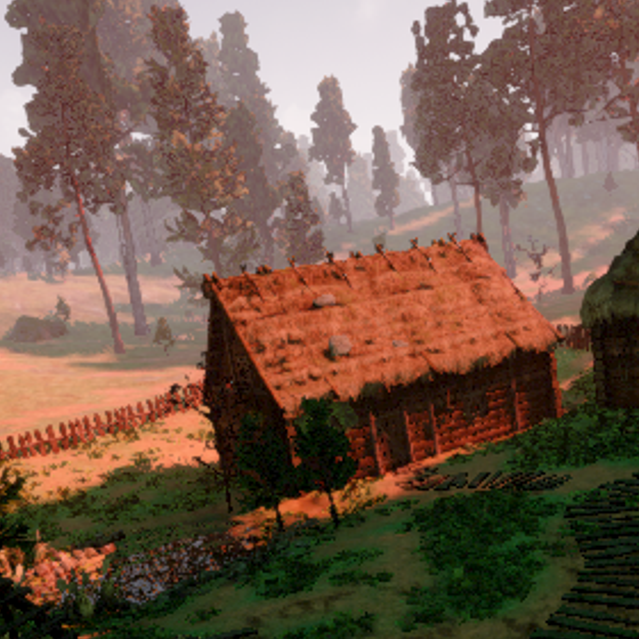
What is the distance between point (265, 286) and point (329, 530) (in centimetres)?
1170

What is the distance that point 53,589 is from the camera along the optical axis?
2064cm

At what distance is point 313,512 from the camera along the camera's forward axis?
23.3 metres

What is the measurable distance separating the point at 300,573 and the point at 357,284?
50.3ft

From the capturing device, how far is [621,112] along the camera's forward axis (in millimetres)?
72734

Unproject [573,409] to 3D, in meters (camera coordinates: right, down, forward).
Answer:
(9.51, 3.43, 26.51)

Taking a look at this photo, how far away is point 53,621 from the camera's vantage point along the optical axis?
10917mm

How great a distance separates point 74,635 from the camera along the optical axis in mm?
10964

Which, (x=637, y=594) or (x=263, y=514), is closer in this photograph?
(x=637, y=594)

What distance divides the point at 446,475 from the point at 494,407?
6.74 meters

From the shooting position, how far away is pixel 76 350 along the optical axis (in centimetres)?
7543

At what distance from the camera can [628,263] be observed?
25064mm

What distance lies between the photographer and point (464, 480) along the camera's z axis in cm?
2153

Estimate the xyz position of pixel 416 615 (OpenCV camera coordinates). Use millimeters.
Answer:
(1695, 5140, 11903)

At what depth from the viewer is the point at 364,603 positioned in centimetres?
1285

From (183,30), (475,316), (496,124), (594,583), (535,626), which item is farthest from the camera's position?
(183,30)

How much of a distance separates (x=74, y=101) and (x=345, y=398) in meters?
58.1

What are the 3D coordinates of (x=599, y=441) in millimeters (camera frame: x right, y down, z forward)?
(8862, 3900, 22267)

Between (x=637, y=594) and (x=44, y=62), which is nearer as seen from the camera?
(x=637, y=594)

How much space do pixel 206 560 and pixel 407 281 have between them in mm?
14404

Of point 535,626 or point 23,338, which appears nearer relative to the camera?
point 535,626

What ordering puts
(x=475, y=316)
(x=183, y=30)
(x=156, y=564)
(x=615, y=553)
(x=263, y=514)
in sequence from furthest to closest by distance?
(x=183, y=30)
(x=475, y=316)
(x=263, y=514)
(x=156, y=564)
(x=615, y=553)

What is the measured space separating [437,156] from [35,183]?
40871mm
